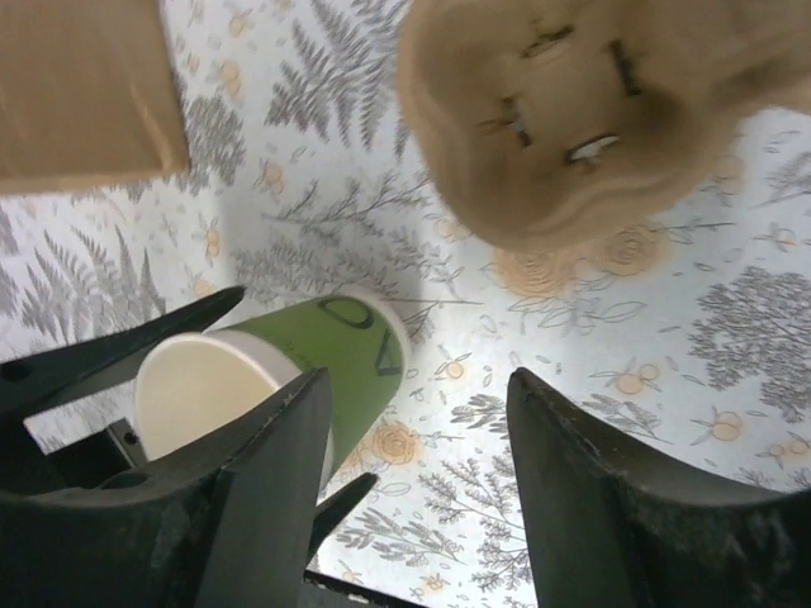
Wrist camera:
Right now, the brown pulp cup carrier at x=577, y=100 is 14.0 cm from the gripper tips.
